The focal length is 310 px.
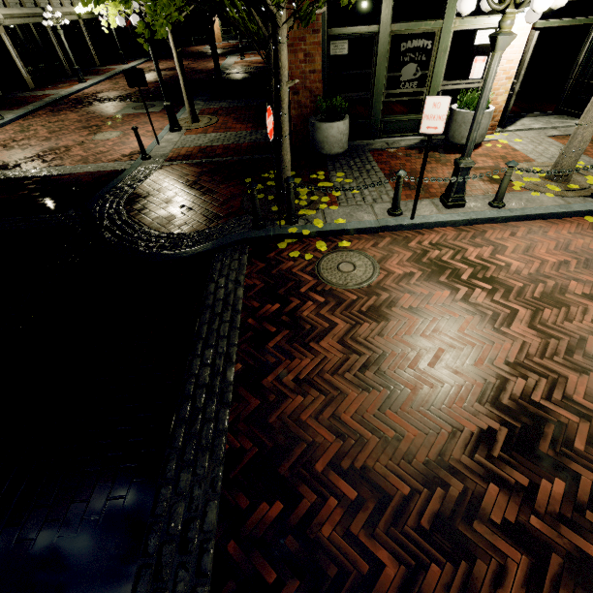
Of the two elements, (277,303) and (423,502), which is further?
(277,303)

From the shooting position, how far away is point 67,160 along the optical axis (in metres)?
9.80

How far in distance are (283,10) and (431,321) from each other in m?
4.58

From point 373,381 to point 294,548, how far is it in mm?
1754

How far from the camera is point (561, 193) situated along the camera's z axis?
20.2ft

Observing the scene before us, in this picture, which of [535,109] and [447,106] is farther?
[535,109]

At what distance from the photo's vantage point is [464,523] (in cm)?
259

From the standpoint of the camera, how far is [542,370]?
3547mm

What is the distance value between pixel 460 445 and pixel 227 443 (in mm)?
2321

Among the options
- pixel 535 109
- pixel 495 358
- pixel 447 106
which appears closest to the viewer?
pixel 495 358

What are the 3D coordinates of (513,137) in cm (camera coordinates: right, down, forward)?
(612, -450, 863)

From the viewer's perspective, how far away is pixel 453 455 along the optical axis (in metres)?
2.96

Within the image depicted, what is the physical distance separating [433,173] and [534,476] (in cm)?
643

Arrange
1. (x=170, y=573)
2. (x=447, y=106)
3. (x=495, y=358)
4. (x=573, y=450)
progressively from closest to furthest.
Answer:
(x=170, y=573)
(x=573, y=450)
(x=495, y=358)
(x=447, y=106)

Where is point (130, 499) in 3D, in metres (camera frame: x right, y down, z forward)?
(-1.52, 1.86, 2.88)

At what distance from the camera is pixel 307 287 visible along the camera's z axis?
482cm

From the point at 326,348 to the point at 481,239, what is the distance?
12.0 ft

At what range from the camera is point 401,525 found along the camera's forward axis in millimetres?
2608

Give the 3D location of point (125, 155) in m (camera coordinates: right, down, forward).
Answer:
(-5.39, -4.45, 9.82)

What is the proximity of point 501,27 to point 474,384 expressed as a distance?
16.0 feet

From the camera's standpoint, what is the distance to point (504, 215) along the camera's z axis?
5.69 metres

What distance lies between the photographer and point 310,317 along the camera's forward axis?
4368 millimetres
